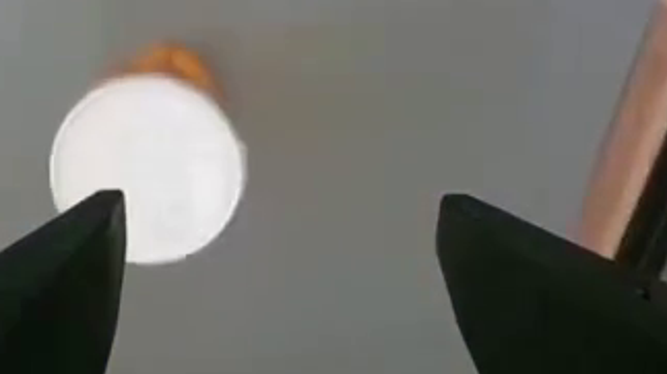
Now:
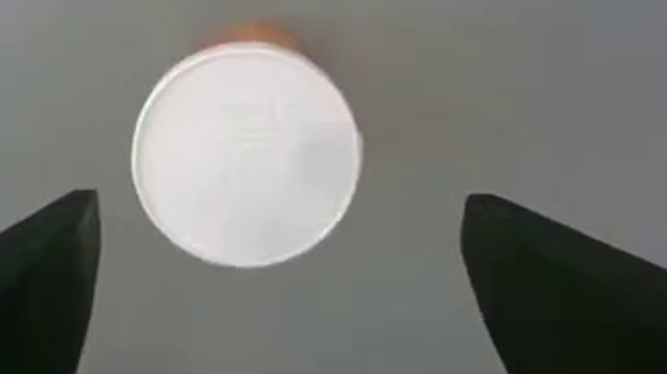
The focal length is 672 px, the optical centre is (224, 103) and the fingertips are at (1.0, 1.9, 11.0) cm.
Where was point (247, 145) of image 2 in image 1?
[147, 162]
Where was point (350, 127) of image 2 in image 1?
[232, 141]
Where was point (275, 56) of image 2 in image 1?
[165, 86]
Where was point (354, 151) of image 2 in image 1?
[238, 160]
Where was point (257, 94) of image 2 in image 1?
[150, 119]
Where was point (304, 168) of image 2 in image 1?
[195, 177]
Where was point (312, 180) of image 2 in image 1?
[205, 187]
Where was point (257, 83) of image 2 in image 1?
[149, 110]
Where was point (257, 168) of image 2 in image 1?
[153, 179]
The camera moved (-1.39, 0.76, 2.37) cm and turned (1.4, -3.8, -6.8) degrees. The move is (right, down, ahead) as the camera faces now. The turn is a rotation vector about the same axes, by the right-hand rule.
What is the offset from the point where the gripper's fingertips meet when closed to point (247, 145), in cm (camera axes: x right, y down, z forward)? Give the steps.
Same point in image 1: (147, 162)
Lens distortion: small
Corrected for the turn = (147, 162) rotated by (-1.4, 3.8, 6.8) degrees = (184, 171)
Disparity in x = 184 - 247 = -63 px
Pixels from centre = 184 - 224 = -40 px
Depth = (focal length · move right - pixels from centre · move ahead) / disparity = (672 · (-1.39) - (-40) · 2.37) / (-63) = (-934.08 - (-94.8)) / (-63) = -839.28 / (-63) = 13.3 cm
Right of the camera = (x - centre x) · depth / focal length = (247 - 224) · 13.3 / 672 = 0.5 cm
Down from the camera = (y - centre y) · depth / focal length = (145 - 103) · 13.3 / 672 = 0.8 cm
Offset = (right, down, depth) - fingertips = (0.5, 0.8, 13.3) - (1.0, 1.9, 11.0) = (-0.5, -1.1, 2.3) cm
Between the fingers? no
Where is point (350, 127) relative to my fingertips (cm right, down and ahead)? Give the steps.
Same point in image 1: (232, 141)
Lens distortion: small
Corrected for the turn = (232, 141) rotated by (-1.4, 3.8, 6.8) degrees = (271, 161)
Disparity in x = 271 - 350 = -79 px
Pixels from centre = 271 - 224 = 47 px
Depth = (focal length · move right - pixels from centre · move ahead) / disparity = (672 · (-1.39) - 47 · 2.37) / (-79) = (-934.08 - 111.39) / (-79) = -1045.47 / (-79) = 13.2 cm
Right of the camera = (x - centre x) · depth / focal length = (350 - 224) · 13.2 / 672 = 2.5 cm
Down from the camera = (y - centre y) · depth / focal length = (127 - 103) · 13.2 / 672 = 0.5 cm
Offset = (right, down, depth) - fingertips = (2.5, 0.5, 13.2) - (1.0, 1.9, 11.0) = (1.5, -1.4, 2.2) cm
Between the fingers? no
